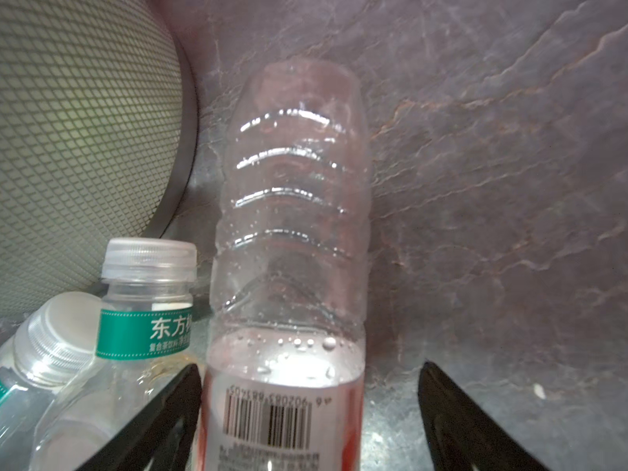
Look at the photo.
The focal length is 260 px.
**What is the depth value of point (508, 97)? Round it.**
14 centimeters

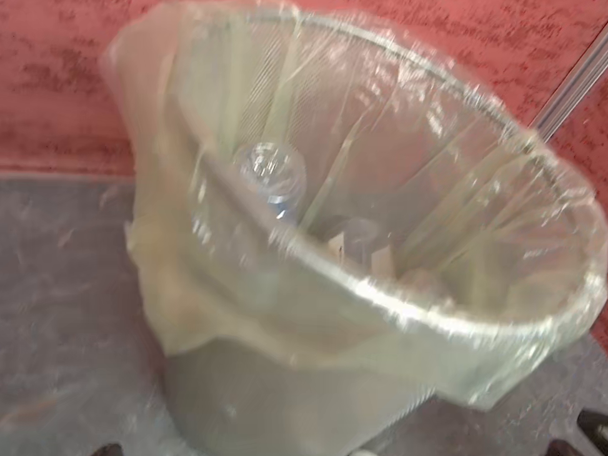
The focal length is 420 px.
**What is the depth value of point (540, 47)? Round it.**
64 centimeters

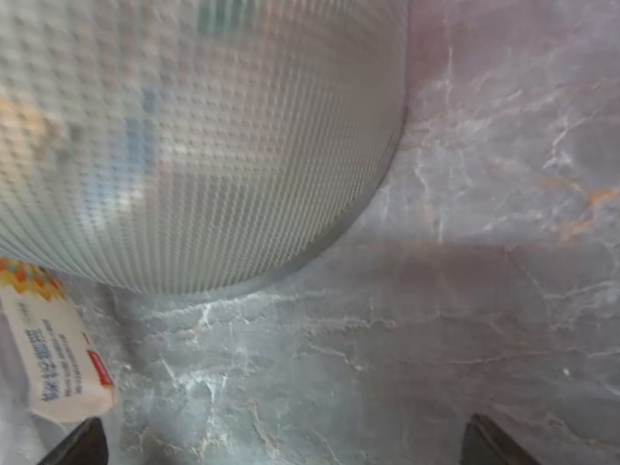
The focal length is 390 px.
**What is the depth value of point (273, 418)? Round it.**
17 centimeters

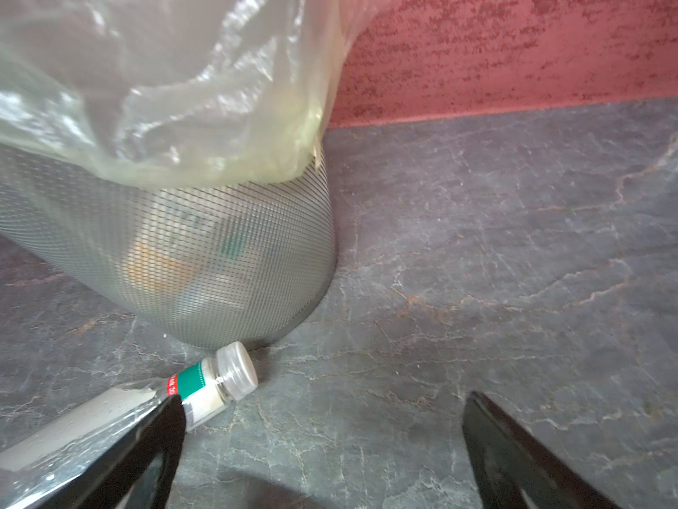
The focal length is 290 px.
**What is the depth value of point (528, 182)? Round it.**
34 centimeters

